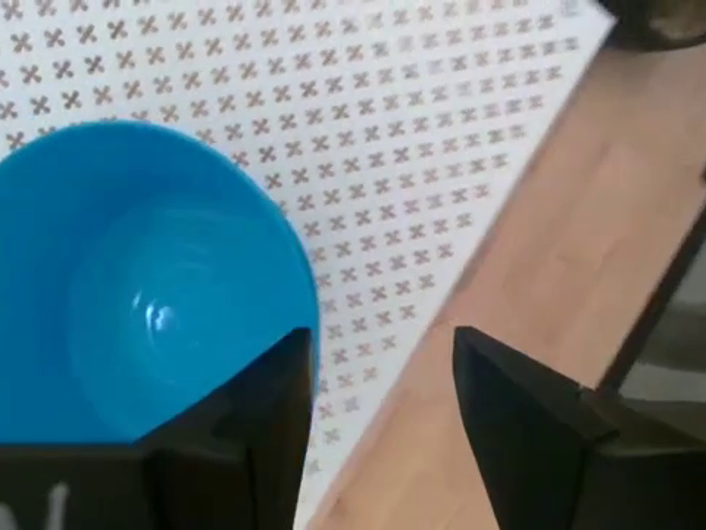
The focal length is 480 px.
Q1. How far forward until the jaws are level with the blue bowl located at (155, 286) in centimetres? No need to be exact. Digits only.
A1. 7

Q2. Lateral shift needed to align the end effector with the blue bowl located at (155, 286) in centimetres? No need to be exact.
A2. 8 to the left

